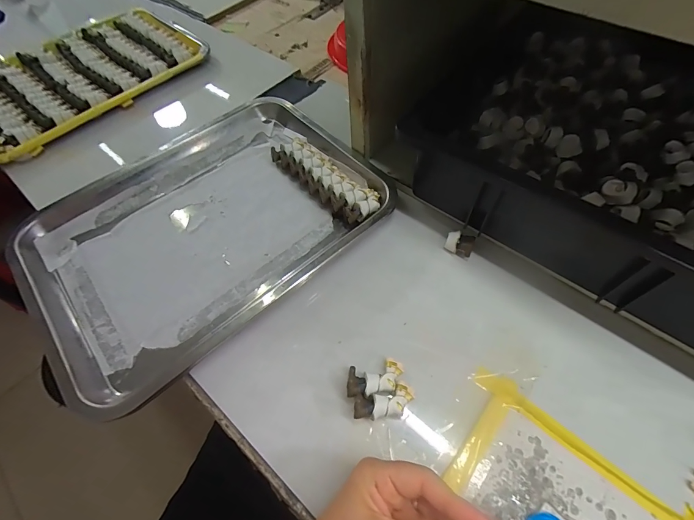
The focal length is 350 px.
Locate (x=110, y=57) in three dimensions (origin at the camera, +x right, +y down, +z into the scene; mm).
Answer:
(-369, -317, 539)

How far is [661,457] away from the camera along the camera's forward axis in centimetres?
25.8

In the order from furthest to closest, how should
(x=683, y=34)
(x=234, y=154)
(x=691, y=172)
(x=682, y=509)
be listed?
(x=234, y=154)
(x=691, y=172)
(x=682, y=509)
(x=683, y=34)

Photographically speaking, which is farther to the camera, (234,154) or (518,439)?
(234,154)

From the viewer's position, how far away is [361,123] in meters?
0.363

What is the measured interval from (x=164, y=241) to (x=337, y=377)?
0.231m

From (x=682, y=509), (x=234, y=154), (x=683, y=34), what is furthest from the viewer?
(x=234, y=154)

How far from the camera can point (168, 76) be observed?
524 millimetres

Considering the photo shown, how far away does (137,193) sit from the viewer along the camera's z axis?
1.328 feet

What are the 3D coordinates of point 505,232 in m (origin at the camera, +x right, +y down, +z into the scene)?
(0.155, -0.027, 0.338)

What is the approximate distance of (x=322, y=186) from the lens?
370mm

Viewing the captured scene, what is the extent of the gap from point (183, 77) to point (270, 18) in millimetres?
216

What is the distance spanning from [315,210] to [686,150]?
353 millimetres

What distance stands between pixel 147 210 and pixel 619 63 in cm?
55.0

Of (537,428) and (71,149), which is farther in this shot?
(71,149)

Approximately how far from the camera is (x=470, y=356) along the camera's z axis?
0.988 ft

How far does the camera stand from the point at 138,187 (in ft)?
1.323

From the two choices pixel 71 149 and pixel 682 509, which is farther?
pixel 71 149

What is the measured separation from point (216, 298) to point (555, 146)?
0.370m

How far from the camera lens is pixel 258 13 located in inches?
25.88

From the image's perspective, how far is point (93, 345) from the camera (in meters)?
0.314

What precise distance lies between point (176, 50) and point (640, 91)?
2.025 feet

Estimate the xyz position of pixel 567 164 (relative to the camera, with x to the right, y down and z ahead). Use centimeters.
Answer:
(19.9, -8.6, 31.2)
